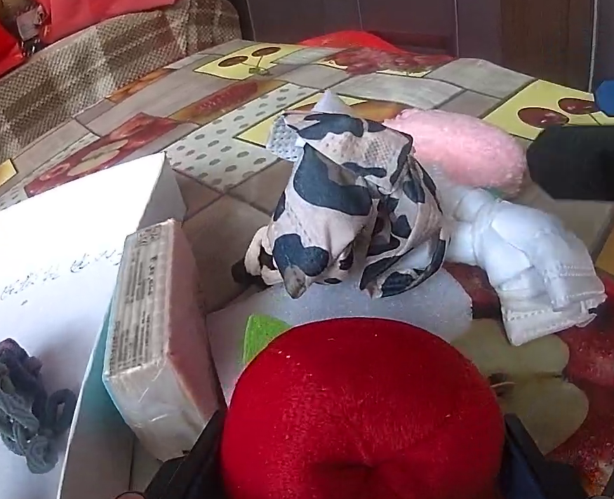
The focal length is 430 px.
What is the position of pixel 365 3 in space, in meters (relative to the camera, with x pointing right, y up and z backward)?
(0.098, 0.493, -0.754)

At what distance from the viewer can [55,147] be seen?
0.477 m

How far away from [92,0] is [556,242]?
30.36 inches

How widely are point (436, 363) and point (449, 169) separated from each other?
0.420 ft

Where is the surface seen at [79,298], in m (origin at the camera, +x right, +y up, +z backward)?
(-0.130, -0.023, -0.220)

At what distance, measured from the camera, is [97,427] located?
4.65 inches

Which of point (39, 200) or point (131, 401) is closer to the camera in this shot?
point (131, 401)

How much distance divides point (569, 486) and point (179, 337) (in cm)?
10.7

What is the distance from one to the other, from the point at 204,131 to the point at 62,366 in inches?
9.79

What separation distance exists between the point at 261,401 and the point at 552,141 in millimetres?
88

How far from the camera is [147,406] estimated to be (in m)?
0.114

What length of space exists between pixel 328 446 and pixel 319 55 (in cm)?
50.4

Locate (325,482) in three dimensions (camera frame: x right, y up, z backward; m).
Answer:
(0.003, -0.045, -0.075)

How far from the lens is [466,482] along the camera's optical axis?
7.5cm

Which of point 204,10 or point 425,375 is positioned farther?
point 204,10

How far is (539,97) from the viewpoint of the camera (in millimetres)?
310

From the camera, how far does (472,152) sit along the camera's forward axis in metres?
0.188

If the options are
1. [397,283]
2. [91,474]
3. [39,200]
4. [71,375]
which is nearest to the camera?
[91,474]

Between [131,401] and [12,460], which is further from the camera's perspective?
[12,460]

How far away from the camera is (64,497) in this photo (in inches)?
3.54

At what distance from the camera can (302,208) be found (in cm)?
13.1

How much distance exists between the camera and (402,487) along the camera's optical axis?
74 mm

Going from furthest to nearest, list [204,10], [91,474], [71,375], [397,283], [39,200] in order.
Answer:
[204,10] → [39,200] → [71,375] → [397,283] → [91,474]
